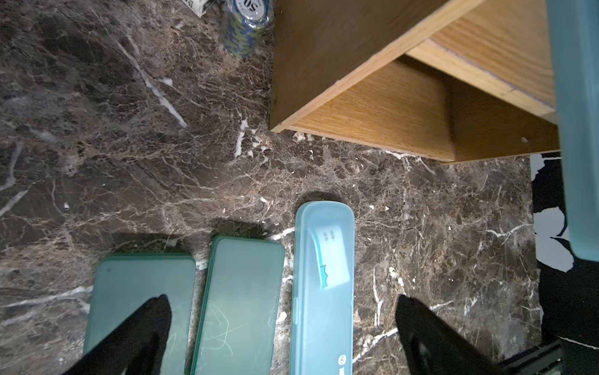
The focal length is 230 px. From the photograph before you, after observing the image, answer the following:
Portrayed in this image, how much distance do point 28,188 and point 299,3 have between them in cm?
25.9

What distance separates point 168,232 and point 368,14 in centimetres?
21.6

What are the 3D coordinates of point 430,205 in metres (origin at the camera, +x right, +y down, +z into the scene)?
(0.209, 0.027, 0.378)

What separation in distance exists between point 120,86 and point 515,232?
27.70 inches

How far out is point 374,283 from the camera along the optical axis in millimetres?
313

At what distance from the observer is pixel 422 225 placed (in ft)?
1.201

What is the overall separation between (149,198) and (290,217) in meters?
0.140

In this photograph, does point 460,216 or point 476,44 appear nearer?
point 476,44

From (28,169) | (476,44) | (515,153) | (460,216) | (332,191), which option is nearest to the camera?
(476,44)

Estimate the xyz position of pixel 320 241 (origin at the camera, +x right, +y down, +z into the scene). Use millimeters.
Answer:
(22, 56, 256)

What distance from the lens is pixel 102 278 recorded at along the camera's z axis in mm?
158

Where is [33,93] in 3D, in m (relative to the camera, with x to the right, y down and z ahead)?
(-0.205, -0.068, 0.161)

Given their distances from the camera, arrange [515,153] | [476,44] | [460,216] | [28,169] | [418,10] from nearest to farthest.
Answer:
[418,10] < [476,44] < [28,169] < [515,153] < [460,216]

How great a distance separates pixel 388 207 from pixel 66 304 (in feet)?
1.156

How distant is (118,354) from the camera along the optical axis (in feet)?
0.211

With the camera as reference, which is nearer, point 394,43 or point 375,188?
point 394,43

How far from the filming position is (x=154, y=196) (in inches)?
7.78

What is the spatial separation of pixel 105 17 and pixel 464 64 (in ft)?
0.900

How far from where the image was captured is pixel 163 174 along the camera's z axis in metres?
0.201

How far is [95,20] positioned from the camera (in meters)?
0.181

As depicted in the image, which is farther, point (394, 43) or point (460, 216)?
point (460, 216)

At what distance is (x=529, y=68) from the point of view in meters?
0.155

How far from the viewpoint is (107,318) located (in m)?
0.158
